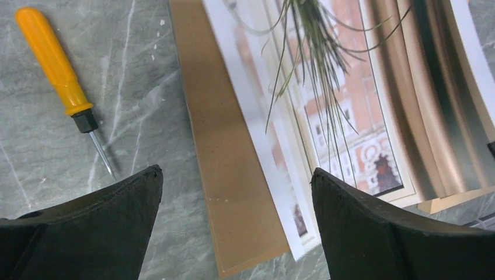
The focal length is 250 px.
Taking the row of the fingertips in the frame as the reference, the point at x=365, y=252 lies below it.
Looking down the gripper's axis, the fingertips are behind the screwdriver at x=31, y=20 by 8.2 cm.
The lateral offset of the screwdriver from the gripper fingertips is 13.6 cm to the left.
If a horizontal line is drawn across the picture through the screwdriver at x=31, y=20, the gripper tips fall below it.
